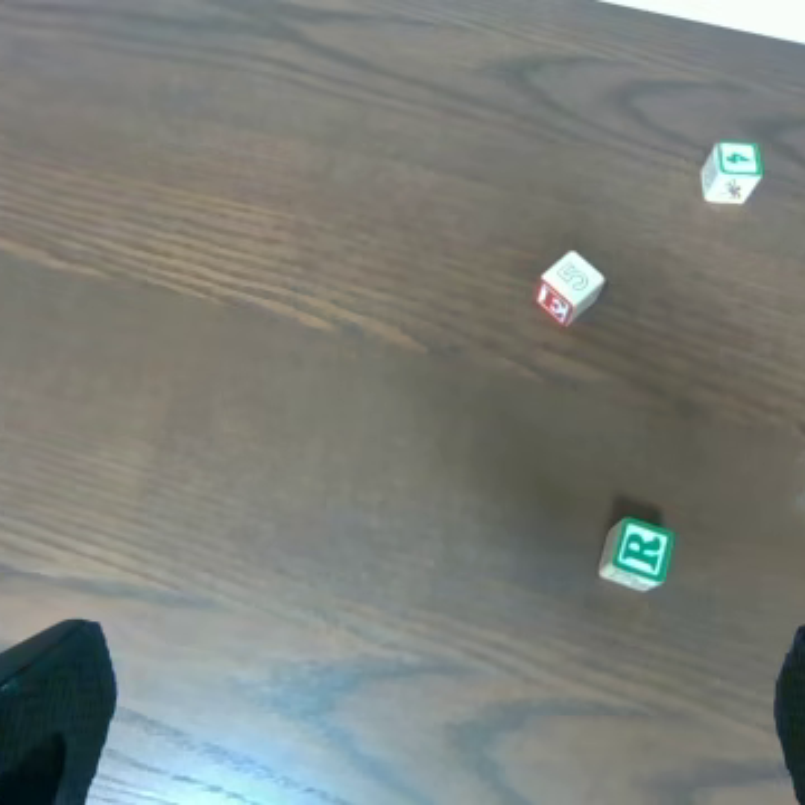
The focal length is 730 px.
The distance from the fingertips to the green-lettered block at (640, 544) is 0.32 m.
